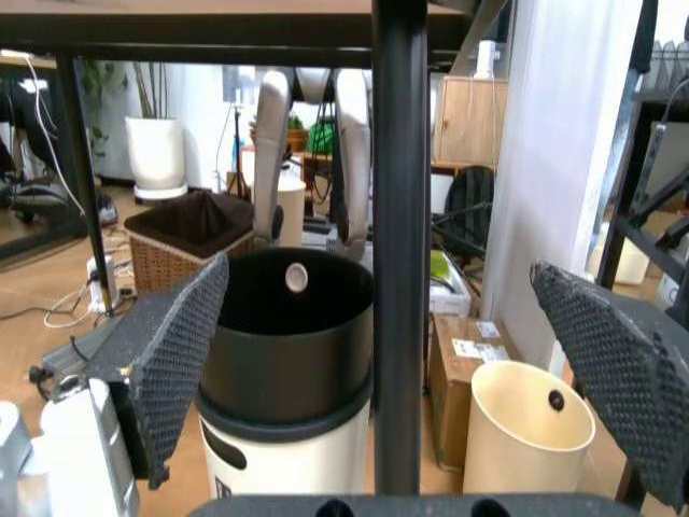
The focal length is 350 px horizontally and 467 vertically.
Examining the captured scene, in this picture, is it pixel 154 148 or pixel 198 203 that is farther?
pixel 154 148

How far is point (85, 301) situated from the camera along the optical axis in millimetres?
1444

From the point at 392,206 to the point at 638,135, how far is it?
84.5 centimetres

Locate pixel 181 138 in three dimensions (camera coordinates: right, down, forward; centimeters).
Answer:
(-123.0, -70.0, 267.7)

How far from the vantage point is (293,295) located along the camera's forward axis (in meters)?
0.511

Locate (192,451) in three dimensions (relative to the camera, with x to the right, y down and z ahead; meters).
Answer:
(-0.371, 0.361, 0.864)

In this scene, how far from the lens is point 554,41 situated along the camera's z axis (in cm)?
78.8

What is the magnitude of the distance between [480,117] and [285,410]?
2.034 metres

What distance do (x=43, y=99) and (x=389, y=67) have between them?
243.3cm

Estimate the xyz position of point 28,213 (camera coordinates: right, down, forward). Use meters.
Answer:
(-1.839, -0.200, 2.029)

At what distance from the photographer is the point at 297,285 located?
50.6 cm

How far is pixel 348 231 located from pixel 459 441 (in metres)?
0.514

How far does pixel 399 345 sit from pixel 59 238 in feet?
7.471

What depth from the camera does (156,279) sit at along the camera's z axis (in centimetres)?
112.8

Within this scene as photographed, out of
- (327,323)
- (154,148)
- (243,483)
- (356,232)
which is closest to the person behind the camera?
(243,483)

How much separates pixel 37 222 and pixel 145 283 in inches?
58.59

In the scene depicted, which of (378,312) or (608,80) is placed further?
(608,80)

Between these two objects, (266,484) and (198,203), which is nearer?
(266,484)

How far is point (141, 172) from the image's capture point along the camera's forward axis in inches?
100.62

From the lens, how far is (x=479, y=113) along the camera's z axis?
2.017 metres

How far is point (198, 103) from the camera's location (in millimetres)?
2785

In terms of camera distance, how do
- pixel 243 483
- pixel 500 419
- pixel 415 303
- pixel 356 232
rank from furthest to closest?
pixel 356 232
pixel 500 419
pixel 243 483
pixel 415 303

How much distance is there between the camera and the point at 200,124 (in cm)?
281.5
